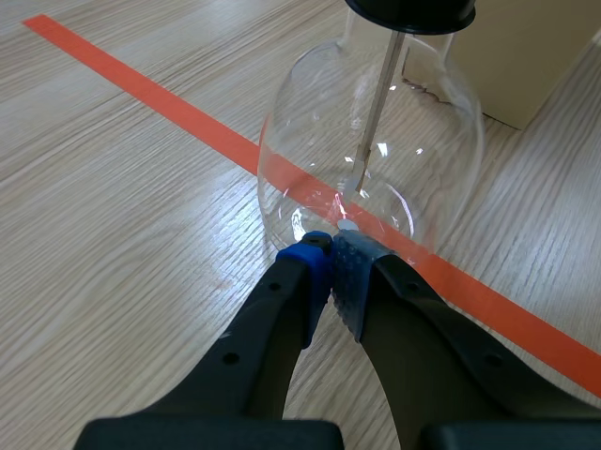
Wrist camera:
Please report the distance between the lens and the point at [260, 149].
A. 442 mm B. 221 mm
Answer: B. 221 mm
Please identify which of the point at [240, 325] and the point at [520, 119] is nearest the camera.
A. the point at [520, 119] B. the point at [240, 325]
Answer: B. the point at [240, 325]
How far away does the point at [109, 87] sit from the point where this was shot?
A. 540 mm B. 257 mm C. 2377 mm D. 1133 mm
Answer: B. 257 mm
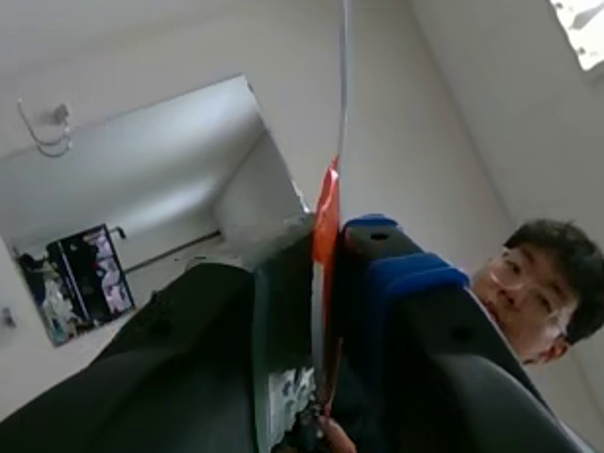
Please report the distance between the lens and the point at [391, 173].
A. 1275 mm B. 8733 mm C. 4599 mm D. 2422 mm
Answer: D. 2422 mm
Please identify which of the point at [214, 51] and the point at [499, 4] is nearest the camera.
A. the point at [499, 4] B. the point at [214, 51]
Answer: A. the point at [499, 4]
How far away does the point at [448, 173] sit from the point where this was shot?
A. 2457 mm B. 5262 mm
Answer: A. 2457 mm
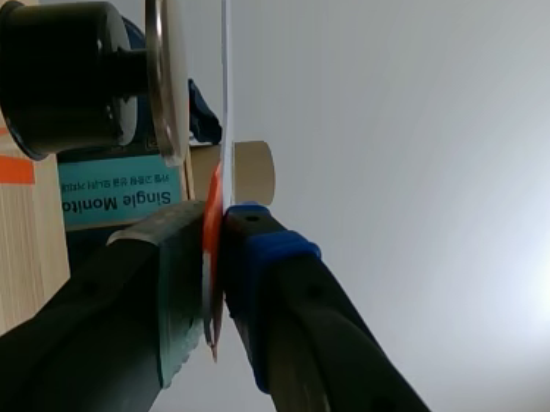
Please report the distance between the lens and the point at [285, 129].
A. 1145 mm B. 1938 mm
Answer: A. 1145 mm
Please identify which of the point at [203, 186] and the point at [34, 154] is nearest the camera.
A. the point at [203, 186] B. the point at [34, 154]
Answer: B. the point at [34, 154]
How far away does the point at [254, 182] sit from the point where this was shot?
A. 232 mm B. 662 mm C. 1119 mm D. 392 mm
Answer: B. 662 mm
